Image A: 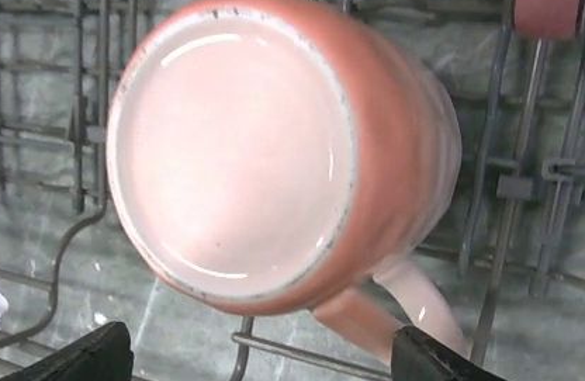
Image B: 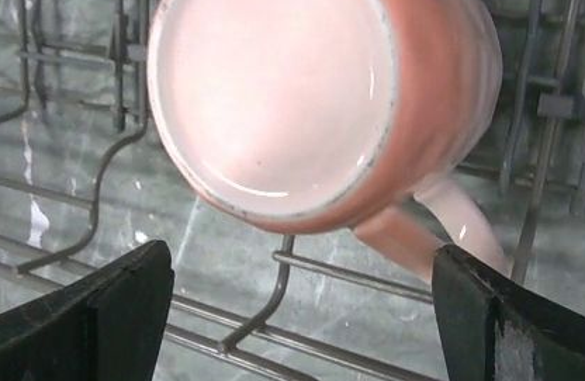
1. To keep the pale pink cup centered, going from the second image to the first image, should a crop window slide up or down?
Down
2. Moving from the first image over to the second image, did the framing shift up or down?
Down
